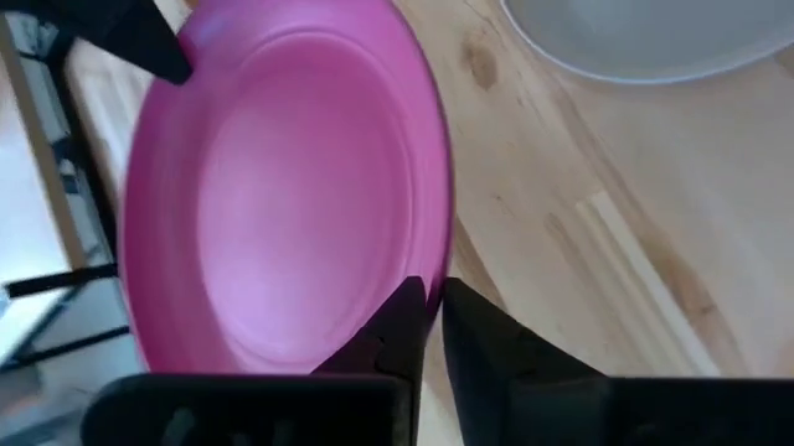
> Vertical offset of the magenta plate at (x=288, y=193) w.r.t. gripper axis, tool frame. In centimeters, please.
Up by 1.3cm.
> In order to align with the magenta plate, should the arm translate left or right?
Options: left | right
left
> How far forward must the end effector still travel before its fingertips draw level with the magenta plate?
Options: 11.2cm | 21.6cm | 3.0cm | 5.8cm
5.8cm
